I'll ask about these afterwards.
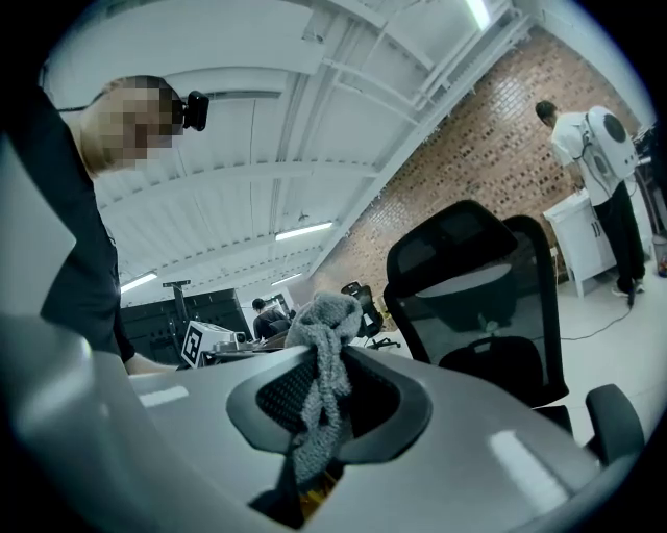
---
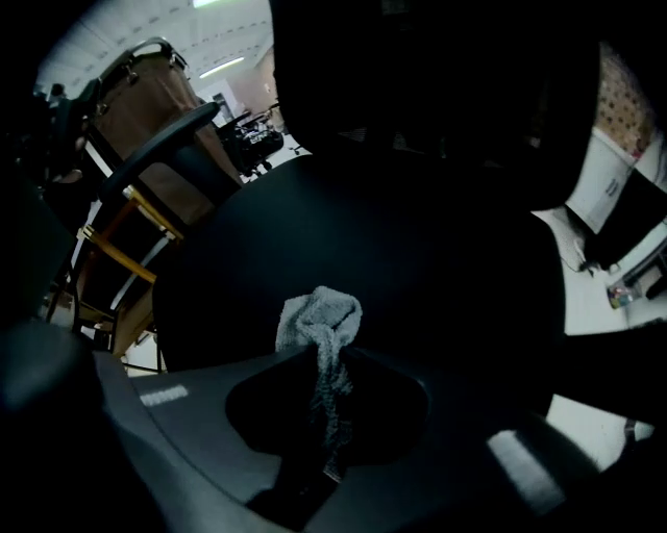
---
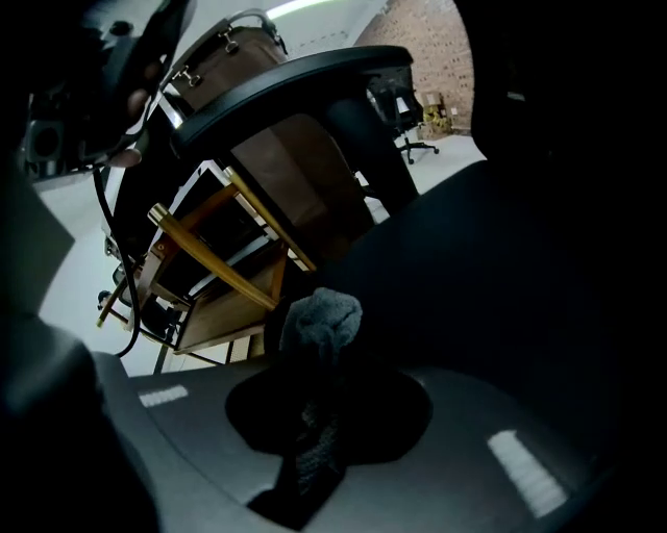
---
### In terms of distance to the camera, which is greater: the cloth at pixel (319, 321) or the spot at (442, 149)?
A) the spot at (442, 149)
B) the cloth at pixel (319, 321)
A

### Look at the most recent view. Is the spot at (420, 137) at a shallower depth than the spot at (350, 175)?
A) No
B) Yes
A

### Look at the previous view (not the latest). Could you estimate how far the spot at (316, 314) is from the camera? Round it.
0.1 m

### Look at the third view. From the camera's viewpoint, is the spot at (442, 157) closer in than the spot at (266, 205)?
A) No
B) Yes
A

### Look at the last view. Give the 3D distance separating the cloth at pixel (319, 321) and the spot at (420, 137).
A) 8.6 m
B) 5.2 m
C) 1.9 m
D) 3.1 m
D

